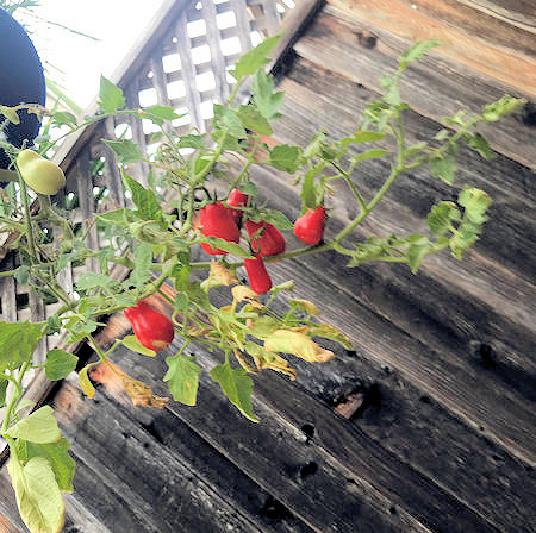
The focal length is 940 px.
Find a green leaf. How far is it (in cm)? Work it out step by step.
Position in the image: (236, 388)
Edges: (220, 365), (257, 421)
Size in the image = sqrt((257 - 220)^2 + (421 - 365)^2) = 67 px
Actual size ≈ 6.1 cm
Depth = focal length * actual size / size in the image = 940 * 6.1 / 67 = 85.6 cm
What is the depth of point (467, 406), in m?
1.079
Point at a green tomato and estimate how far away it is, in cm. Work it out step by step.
Position in the image: (39, 173)
Edges: (18, 155), (60, 188)
Size in the image = sqrt((60 - 18)^2 + (188 - 155)^2) = 53 px
Actual size ≈ 4.9 cm
Depth = focal length * actual size / size in the image = 940 * 4.9 / 53 = 86.9 cm
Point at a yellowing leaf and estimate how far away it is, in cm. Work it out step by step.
Position in the image: (297, 345)
Edges: (267, 338), (332, 356)
Size in the image = sqrt((332 - 267)^2 + (356 - 338)^2) = 67 px
Actual size ≈ 5.5 cm
Depth = focal length * actual size / size in the image = 940 * 5.5 / 67 = 77.2 cm
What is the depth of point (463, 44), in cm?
120.2
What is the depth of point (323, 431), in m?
1.107
